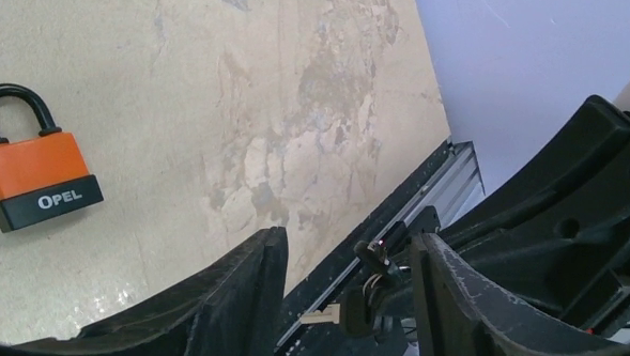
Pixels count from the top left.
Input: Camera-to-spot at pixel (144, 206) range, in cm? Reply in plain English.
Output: The distance from the camera to the spot at pixel (144, 206) is 31.4 centimeters.
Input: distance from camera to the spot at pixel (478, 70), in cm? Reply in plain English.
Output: Relative to the camera, the spot at pixel (478, 70) sits at a depth of 68.7 centimeters.
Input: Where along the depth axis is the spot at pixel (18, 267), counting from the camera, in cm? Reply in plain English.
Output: The scene depth at the spot at pixel (18, 267) is 25.9 centimeters.
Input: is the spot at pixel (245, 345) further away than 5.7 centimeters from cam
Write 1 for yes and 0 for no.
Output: 1
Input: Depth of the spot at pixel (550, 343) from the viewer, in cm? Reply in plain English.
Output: The estimated depth of the spot at pixel (550, 343) from the camera is 6.1 centimeters.
